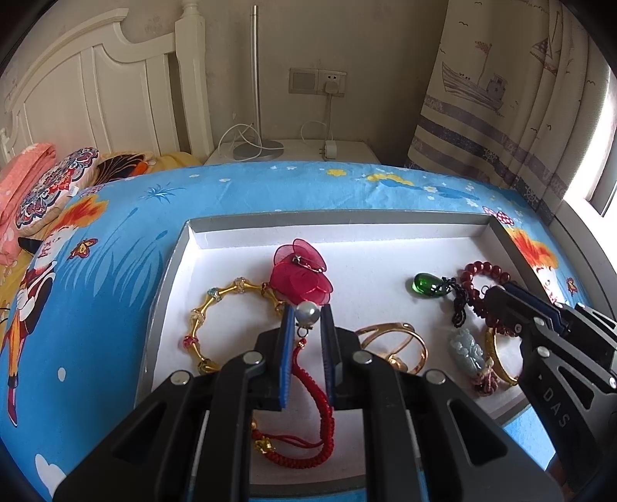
Prompt: Assuming the lens faces south, is the green pendant at (424, 286) east or west of the red flower at (301, 278)?
Response: west

Prompt: If you reflected this image in a mirror held along its side edge, would the reflection show the red flower at (301, 278) to the right or left of the green pendant at (424, 286)?
Response: right

Prompt: Which side edge of the image is the tray at (164, 301) close to, left or right?
Response: left

Prompt: If the two objects switched spots, which would shift right in the camera's view, the jade pendant at (469, 351) or the grey pearl at (307, 315)?
Response: the grey pearl

Prompt: To slide the jade pendant at (469, 351) away from the grey pearl at (307, 315), which way should I push it, right or left, from the camera's view?
Response: right

